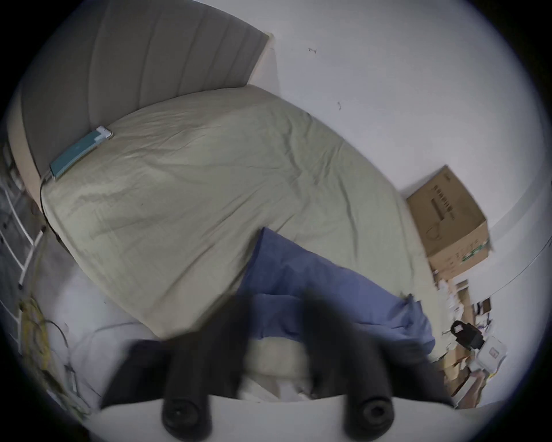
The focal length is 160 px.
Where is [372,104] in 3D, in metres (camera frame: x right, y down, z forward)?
(0.602, -0.736, 0.734)

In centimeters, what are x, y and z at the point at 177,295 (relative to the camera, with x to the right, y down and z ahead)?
(-11.2, 8.3, 15.2)

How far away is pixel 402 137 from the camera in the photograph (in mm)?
808

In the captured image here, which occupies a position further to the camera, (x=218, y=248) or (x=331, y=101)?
(x=331, y=101)

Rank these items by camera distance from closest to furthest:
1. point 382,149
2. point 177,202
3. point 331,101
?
point 177,202 < point 331,101 < point 382,149

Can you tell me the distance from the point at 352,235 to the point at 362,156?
32.83 inches

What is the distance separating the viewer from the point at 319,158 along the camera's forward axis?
1.733 feet

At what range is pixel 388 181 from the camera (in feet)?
3.381

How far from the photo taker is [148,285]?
0.140 meters

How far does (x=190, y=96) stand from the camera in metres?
0.410

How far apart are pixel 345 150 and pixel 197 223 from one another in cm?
84.5

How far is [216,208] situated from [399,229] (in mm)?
758

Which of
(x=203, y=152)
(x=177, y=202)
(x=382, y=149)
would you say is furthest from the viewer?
(x=382, y=149)

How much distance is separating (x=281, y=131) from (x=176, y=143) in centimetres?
36.5

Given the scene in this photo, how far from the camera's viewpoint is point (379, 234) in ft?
1.531

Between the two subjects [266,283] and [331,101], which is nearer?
[266,283]

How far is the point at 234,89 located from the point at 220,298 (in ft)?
2.865

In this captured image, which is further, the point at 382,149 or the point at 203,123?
the point at 382,149

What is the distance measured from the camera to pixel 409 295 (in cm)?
38.7

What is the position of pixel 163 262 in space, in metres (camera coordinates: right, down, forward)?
(-0.135, 0.048, 0.163)

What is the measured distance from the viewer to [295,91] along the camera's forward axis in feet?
2.689

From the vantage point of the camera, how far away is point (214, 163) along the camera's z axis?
28.9 centimetres

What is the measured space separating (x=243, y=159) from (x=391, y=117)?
1063mm
